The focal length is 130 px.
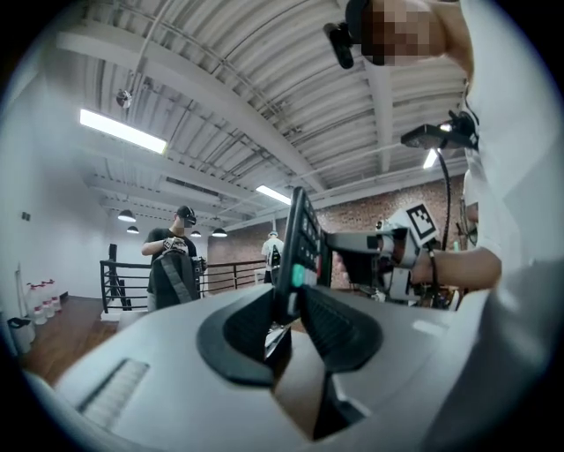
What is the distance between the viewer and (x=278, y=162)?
8.576 ft

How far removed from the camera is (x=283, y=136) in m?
1.94

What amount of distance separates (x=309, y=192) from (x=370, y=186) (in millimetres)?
1761

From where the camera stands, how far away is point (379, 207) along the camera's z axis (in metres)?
2.90

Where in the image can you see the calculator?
(304, 233)

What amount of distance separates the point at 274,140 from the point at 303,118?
559mm

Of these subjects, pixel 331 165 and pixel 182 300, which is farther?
pixel 331 165

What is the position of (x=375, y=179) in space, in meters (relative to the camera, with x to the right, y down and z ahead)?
(2.193, -0.978, 2.654)

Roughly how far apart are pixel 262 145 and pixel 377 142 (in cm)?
214.8

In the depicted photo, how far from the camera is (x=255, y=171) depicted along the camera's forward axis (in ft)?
9.38

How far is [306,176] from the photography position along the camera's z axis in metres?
2.58

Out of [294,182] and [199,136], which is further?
[294,182]

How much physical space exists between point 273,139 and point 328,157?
137.3cm

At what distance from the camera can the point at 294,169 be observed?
7.739ft

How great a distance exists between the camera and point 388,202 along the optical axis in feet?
9.11

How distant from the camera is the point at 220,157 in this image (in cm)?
228.6

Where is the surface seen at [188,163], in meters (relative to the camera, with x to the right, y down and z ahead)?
(-1.951, -1.196, 2.285)

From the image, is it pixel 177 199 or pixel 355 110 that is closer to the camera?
pixel 355 110
